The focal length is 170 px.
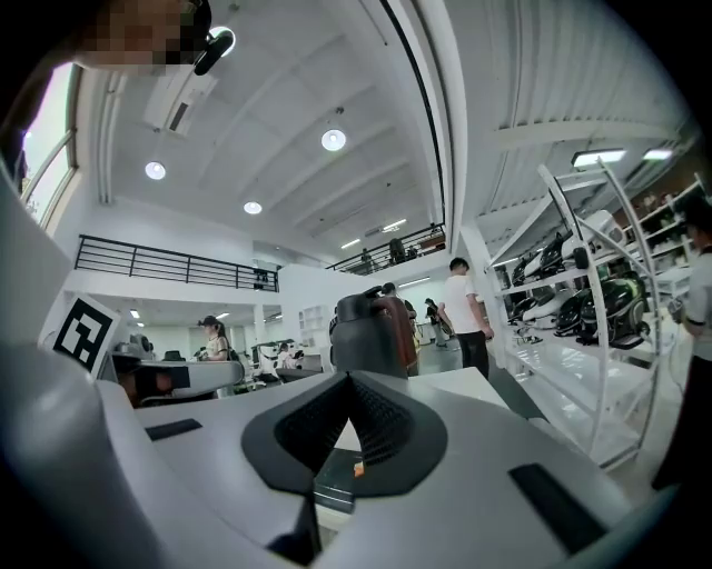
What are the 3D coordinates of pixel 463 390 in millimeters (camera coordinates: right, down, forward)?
(208, 194, 248)

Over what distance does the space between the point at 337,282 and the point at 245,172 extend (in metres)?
4.303

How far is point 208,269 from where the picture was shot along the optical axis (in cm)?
383.4

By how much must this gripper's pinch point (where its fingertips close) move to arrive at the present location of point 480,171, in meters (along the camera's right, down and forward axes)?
(1.427, -1.338, 1.254)

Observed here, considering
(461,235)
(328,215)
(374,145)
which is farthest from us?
(328,215)

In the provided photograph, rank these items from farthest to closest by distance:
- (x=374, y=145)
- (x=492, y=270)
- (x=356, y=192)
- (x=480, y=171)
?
1. (x=356, y=192)
2. (x=374, y=145)
3. (x=492, y=270)
4. (x=480, y=171)

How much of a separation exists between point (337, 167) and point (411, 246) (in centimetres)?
360.5

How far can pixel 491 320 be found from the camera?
2.134 meters

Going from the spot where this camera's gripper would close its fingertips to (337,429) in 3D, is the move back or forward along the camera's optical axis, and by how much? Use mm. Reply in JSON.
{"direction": "back", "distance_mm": 19}

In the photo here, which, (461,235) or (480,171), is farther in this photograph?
(461,235)

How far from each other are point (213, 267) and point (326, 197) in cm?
441.8

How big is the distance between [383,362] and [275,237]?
684.8 centimetres

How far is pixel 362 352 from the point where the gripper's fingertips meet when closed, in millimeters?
170

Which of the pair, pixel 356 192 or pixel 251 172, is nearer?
pixel 251 172

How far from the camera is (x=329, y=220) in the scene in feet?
22.454

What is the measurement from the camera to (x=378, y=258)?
616.6 cm

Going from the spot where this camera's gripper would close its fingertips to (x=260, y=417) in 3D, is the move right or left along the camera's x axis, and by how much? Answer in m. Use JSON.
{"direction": "left", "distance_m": 0.030}

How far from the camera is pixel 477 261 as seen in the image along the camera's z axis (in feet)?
7.763

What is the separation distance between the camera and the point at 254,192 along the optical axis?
463.5 centimetres

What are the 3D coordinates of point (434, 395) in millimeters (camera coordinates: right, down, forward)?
(40, 53, 68)

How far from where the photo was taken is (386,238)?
6.702 metres

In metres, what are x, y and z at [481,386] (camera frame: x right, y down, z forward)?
(0.241, 0.186, 0.238)

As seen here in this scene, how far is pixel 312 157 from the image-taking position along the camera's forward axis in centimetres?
397.6

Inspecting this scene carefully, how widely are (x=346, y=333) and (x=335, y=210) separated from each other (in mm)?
6863

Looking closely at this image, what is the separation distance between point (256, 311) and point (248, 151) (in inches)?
182.35

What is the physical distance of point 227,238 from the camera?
4.548 m

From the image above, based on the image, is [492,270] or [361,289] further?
[361,289]
